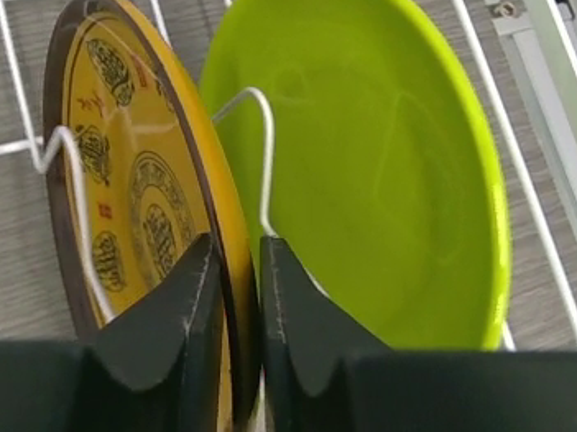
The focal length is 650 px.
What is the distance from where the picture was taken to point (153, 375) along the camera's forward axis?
68 millimetres

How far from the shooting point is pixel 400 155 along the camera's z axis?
17.8 centimetres

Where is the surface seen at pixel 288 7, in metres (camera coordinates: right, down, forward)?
(0.000, -0.063, 0.192)

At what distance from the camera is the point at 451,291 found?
0.539ft

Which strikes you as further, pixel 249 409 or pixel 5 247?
pixel 5 247

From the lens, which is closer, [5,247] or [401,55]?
[401,55]

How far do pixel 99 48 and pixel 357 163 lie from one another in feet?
0.270

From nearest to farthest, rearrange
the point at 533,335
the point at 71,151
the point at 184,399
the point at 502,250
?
the point at 184,399, the point at 502,250, the point at 71,151, the point at 533,335

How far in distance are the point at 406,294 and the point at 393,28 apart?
7.1 centimetres

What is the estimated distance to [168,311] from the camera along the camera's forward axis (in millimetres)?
94

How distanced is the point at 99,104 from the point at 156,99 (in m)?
0.040

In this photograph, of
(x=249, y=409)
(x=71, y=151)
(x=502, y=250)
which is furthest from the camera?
(x=71, y=151)

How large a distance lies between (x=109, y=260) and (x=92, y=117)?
47 mm

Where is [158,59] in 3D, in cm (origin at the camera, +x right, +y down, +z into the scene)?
(-2.8, -3.4, 13.6)

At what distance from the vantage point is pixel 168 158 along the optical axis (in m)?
0.167

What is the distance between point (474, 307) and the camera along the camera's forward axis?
6.15 inches

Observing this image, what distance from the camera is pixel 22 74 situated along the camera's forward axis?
0.833 ft

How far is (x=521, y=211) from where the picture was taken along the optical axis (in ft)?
1.026

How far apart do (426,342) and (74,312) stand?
13.1cm

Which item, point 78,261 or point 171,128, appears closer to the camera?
point 171,128

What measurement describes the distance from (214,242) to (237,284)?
10 millimetres

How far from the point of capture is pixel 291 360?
7.6cm

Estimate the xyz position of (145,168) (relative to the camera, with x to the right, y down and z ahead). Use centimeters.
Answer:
(-4.1, -1.4, 18.1)
